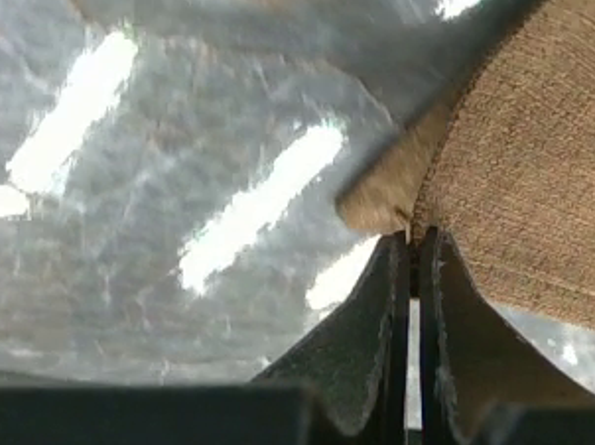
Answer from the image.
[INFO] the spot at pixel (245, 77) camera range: 14 centimetres
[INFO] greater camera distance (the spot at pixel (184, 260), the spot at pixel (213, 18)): the spot at pixel (184, 260)
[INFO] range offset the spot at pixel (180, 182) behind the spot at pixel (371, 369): 8 centimetres
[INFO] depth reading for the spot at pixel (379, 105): 15 centimetres
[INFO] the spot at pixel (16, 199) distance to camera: 16 centimetres
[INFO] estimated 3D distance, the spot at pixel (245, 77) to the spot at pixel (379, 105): 3 centimetres
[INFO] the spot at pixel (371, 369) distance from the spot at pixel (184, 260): 11 centimetres
